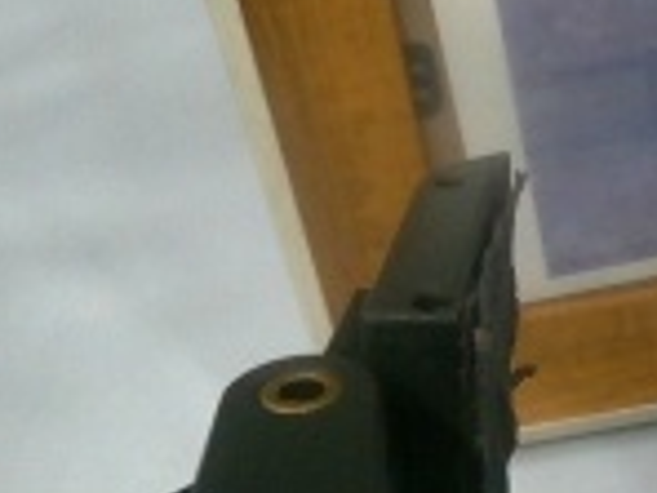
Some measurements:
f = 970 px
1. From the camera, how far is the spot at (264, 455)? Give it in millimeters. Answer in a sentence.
Relative to the camera, the spot at (264, 455) sits at a depth of 69 millimeters.
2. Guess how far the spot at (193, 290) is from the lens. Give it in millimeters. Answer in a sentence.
Looking through the camera, the spot at (193, 290) is about 253 millimeters away.
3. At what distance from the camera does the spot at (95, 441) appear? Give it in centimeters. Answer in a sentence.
The estimated depth of the spot at (95, 441) from the camera is 23.5 centimeters.
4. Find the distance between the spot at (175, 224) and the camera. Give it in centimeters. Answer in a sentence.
From where the picture was taken, the spot at (175, 224) is about 26.7 centimeters away.
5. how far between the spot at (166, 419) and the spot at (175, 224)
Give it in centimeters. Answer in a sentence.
distance from the spot at (166, 419) to the spot at (175, 224) is roughly 5.6 centimeters
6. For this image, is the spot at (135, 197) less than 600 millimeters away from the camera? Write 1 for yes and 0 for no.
1
